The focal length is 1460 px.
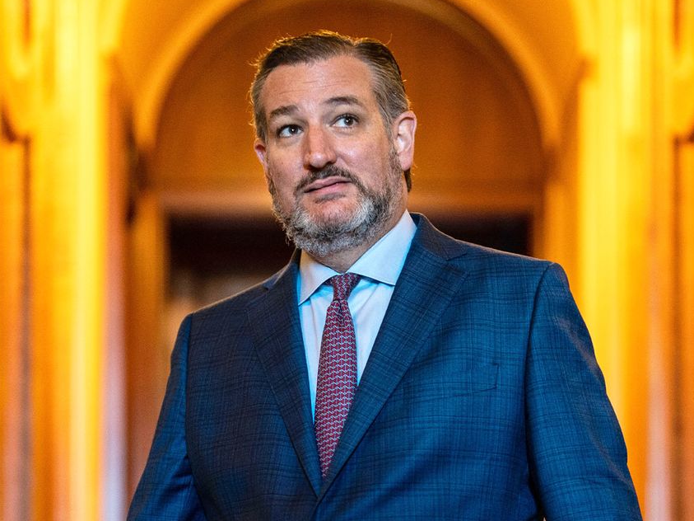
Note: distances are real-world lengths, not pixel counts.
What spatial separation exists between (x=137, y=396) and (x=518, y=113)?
11.1 ft

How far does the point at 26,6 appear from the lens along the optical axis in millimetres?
7250

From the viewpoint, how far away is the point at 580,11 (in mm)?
8484

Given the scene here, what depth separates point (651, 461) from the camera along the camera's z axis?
7.26 metres

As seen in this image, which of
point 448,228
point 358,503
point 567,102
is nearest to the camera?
point 358,503

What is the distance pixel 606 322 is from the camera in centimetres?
817

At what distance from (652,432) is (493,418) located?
16.0ft

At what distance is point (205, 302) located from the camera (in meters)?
11.7

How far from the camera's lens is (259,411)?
8.83ft

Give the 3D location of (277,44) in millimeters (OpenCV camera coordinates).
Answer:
(-140, -431, 2898)

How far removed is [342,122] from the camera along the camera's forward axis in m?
2.80

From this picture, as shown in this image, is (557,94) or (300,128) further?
(557,94)

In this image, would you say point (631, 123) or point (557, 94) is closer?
point (631, 123)

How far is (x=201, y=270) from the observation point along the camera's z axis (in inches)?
465

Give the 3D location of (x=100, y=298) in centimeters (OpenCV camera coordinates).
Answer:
(-147, 23, 869)

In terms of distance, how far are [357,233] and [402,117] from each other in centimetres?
32

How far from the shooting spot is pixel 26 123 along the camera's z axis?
277 inches

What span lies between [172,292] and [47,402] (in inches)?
162

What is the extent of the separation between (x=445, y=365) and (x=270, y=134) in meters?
0.59

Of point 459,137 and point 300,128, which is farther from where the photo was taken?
point 459,137

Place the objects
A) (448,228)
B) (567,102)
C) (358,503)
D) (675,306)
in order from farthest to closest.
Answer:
(448,228), (567,102), (675,306), (358,503)

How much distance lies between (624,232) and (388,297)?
5.24 m

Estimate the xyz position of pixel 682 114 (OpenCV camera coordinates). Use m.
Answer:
(1.52, -0.66, 6.58)
